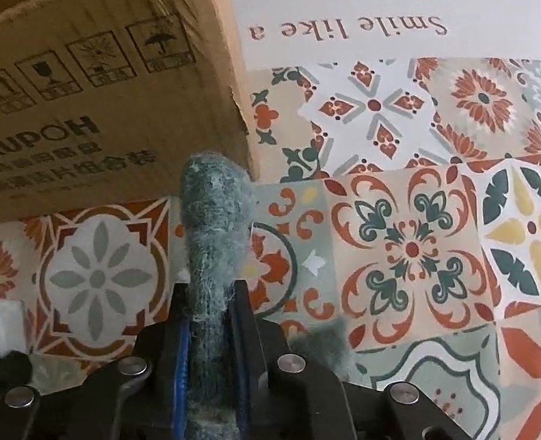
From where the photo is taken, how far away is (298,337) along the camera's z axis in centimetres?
18.5

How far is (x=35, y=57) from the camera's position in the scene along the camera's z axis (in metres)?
0.095

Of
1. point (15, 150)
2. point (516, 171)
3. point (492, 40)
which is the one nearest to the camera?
point (15, 150)

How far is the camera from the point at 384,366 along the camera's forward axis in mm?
178

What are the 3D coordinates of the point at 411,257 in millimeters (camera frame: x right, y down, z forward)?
(80, 22, 198)

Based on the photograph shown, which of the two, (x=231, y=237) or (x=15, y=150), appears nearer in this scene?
(x=231, y=237)

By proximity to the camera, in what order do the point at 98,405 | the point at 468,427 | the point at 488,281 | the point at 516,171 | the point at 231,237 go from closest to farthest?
1. the point at 98,405
2. the point at 231,237
3. the point at 468,427
4. the point at 488,281
5. the point at 516,171

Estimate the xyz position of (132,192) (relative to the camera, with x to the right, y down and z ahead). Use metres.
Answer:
(-0.081, -0.015, 0.206)

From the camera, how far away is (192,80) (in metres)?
0.124

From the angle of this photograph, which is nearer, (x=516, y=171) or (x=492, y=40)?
(x=516, y=171)

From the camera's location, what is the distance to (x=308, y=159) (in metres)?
0.224

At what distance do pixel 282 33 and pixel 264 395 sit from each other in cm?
26.7

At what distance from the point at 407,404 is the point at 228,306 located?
5.5cm

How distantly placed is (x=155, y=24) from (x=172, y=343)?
0.091 metres

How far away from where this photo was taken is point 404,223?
0.675 ft

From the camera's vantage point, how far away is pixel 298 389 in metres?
0.071

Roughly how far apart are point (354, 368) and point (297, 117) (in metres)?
0.156

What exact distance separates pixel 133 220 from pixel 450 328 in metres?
0.198

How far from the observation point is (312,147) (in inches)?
8.92

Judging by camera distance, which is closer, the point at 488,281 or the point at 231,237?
the point at 231,237

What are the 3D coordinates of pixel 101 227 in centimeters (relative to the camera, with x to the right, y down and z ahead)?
(-10.5, 0.5, 21.5)

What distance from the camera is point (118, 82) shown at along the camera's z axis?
117 millimetres

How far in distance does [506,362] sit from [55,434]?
8.58 inches
